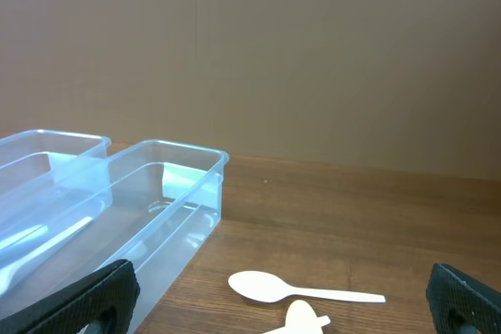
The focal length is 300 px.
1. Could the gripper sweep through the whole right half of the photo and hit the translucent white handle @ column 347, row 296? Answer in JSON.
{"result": "yes"}
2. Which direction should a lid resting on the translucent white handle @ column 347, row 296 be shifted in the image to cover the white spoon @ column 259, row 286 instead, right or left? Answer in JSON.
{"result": "left"}
